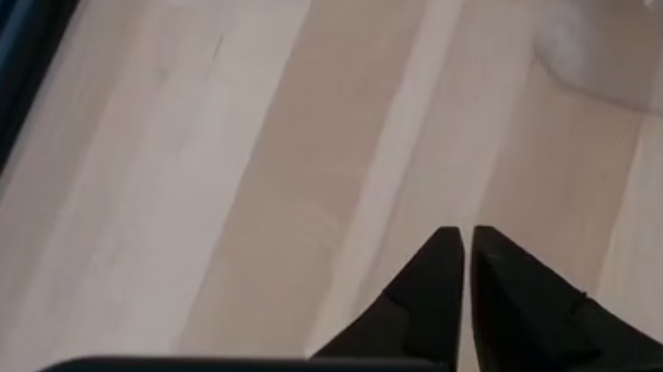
The depth at the spot at pixel (47, 151) is 9.6 inches.
The spot at pixel (158, 12) is at a depth of 9.5 inches.
The distance between the lens and the spot at pixel (123, 349) is 8.9 inches.
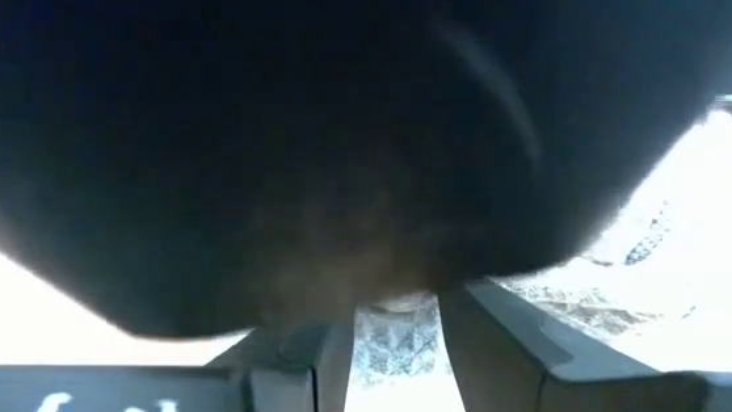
The depth at the spot at pixel (463, 348) is 3.3 inches.
The spot at pixel (101, 345) is at a depth of 7.1 inches.
The distance between the lens and the spot at pixel (493, 315) is 3.1 inches.
